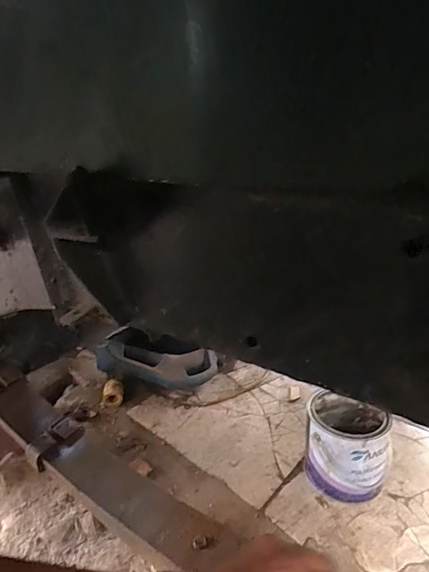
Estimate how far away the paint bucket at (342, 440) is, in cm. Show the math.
Edge pixels: (346, 396), (346, 502)
Actual size ≈ 20.4 cm
Size in the image = 502 - 396 = 106 px
Focal length ≈ 390 px
Depth = focal length × actual size / size in the image = 390 × 20.4 / 106 = 75.1 cm
